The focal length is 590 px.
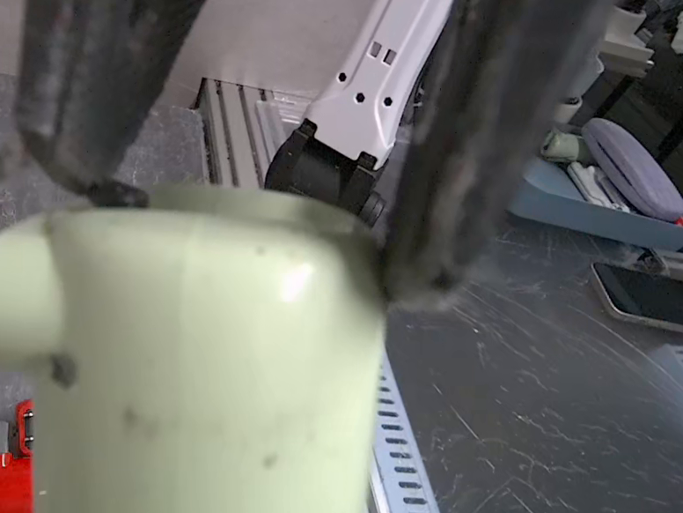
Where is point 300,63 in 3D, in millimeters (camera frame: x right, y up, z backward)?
(-59, 230, -768)

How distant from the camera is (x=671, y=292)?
77.0 centimetres

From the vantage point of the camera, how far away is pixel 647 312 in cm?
72.0

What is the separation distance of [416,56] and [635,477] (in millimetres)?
378

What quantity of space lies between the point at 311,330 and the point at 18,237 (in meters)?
0.029

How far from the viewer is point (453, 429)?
0.511 metres

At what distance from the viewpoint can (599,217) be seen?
2.575ft

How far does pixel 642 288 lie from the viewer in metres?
0.751

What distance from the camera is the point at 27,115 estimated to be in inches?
2.15

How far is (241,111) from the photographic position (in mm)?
719

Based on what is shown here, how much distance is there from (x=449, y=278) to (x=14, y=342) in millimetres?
41

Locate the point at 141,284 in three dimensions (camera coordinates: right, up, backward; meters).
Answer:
(-0.018, -0.002, -0.050)

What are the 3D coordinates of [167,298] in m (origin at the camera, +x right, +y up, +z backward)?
(-0.015, -0.003, -0.050)

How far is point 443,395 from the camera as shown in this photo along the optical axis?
0.530m

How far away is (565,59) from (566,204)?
74.5 centimetres

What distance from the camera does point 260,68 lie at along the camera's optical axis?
2.483 ft
